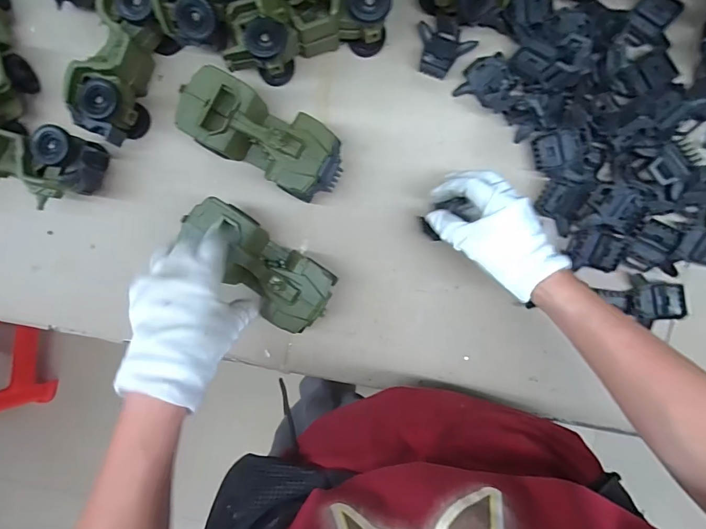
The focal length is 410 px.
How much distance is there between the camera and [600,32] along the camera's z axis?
46.0 centimetres

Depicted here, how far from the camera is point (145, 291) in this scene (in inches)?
12.63

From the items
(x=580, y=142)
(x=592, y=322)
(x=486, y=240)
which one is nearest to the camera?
(x=592, y=322)

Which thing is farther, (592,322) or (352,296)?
(352,296)

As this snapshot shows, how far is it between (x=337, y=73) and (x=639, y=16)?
34.0 centimetres

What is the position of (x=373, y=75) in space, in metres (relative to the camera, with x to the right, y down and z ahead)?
(0.022, -0.226, 0.491)

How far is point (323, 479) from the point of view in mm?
322

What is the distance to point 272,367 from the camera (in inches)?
19.54

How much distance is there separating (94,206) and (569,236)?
0.564 m

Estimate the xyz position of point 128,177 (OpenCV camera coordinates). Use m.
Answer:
(-0.288, -0.111, 0.494)

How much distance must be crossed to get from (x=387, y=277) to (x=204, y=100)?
0.290 m

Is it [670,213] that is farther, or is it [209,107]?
[670,213]

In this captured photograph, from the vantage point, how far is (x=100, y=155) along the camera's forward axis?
0.453 metres

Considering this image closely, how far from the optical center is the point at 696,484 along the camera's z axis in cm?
30.6

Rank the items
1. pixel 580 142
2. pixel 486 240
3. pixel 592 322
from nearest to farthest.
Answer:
pixel 592 322 → pixel 486 240 → pixel 580 142

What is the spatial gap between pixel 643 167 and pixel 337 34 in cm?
37.0

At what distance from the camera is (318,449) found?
14.37 inches

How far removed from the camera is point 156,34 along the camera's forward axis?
0.450 meters

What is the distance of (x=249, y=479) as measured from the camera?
352 mm

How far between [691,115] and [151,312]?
585 mm

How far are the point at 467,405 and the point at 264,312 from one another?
0.223 metres

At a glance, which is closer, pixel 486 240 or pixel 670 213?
pixel 486 240

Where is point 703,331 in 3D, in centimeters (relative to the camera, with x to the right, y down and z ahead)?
(38.0, 7.3, 48.8)
